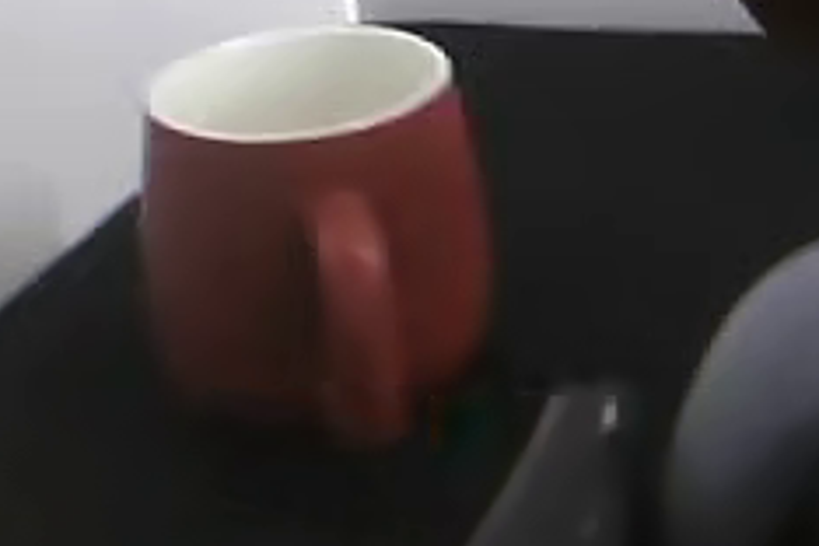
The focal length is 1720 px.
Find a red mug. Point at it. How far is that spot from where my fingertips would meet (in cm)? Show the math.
Where the fingertips would meet: at (688, 508), depth ≈ 12.0 cm
Red mug: at (316, 222), depth ≈ 42.0 cm
Forward = object depth - fingertip depth = 42.0 - 12.0 = 30.0 cm
Right of the fingertips ≈ -8.5 cm
Down from the fingertips ≈ 0.9 cm
Total distance = √(forward² + right² + down²) = √(30.0² + (-8.5)² + 0.9²) = 31.2 cm
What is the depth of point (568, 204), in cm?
56.0
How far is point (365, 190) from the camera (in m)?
0.43
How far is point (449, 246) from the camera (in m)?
0.45
